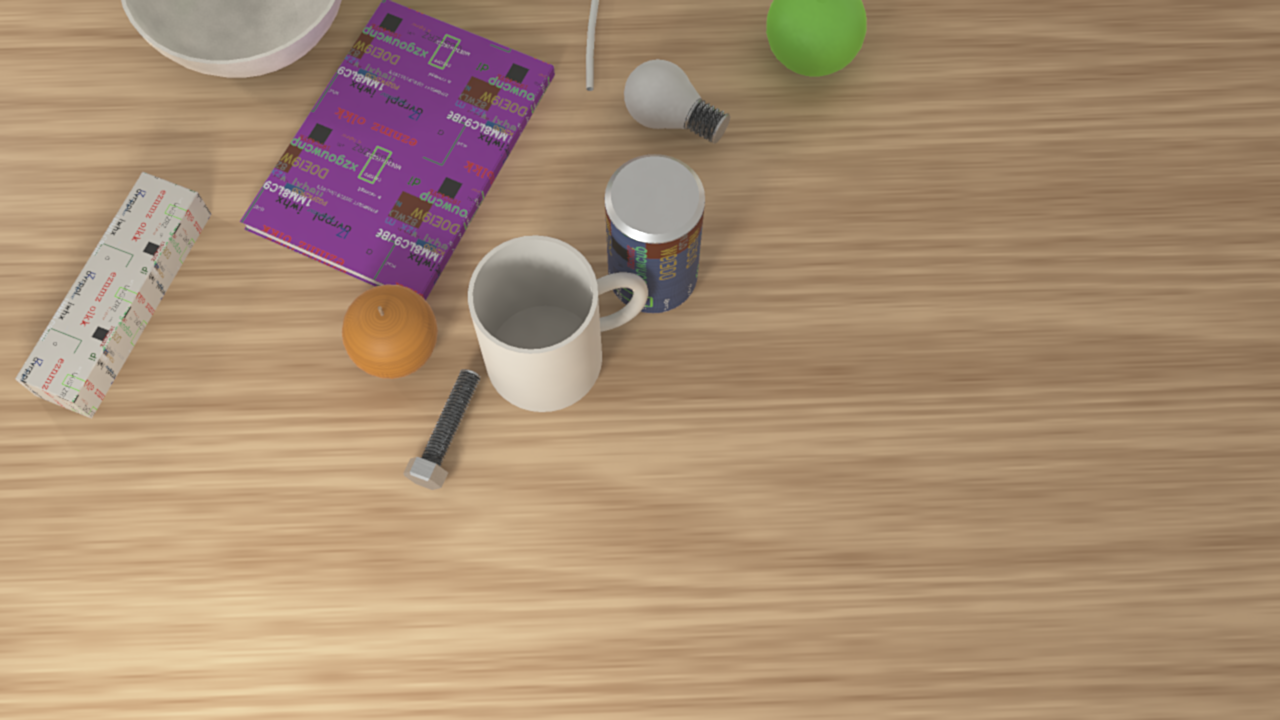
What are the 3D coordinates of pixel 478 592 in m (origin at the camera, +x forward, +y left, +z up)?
(0.899, 0.109, -0.157)

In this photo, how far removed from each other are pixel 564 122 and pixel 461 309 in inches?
6.87

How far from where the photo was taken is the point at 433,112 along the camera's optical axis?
3.357ft

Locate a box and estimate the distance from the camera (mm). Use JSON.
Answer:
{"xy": [115, 295], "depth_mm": 941}

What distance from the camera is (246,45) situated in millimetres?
1057

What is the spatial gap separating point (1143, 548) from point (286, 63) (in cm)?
71.3

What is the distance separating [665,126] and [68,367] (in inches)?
18.15

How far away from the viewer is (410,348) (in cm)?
91.2

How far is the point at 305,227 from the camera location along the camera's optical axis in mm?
986

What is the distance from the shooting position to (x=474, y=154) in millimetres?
1009

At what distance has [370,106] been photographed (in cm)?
102.5

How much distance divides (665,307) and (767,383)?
0.09 metres

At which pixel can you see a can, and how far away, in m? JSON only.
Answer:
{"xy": [655, 228], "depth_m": 0.865}

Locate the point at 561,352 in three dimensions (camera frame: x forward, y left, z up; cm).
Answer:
(85.5, 5.0, 0.5)

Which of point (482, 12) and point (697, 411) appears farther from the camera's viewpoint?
point (482, 12)

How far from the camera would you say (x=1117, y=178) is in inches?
40.08

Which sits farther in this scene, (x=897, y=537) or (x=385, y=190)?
(x=385, y=190)

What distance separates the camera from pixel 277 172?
39.50 inches

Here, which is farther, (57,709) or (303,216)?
(303,216)
